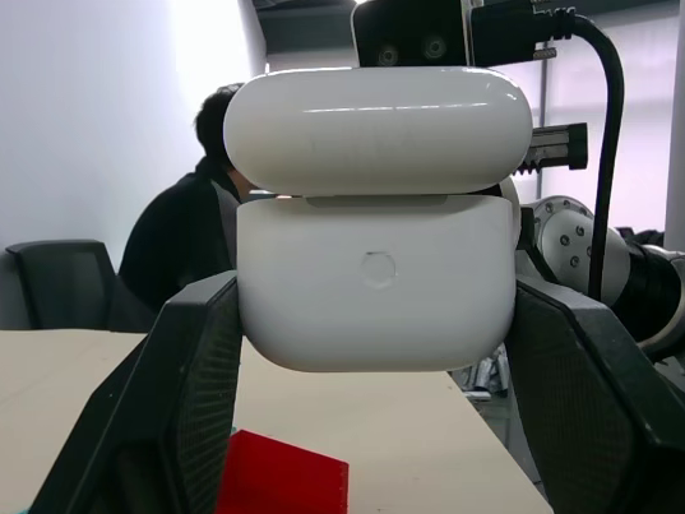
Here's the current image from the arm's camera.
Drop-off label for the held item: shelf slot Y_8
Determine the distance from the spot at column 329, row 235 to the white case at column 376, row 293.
1.3 cm
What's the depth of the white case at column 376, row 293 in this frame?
8.6 cm
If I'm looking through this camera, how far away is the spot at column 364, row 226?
8.7 cm
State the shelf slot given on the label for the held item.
The label gives shelf slot Y_8.
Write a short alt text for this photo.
A gripper holds a glossy white earbud-style case above a pale table, with a person seated in the background.
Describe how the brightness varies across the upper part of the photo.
The upper left has a washed-out bright patch on the wall, while the equipment at the top centre is very dark.
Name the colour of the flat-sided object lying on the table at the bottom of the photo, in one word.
Red
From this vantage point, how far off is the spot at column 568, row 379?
7.0 cm
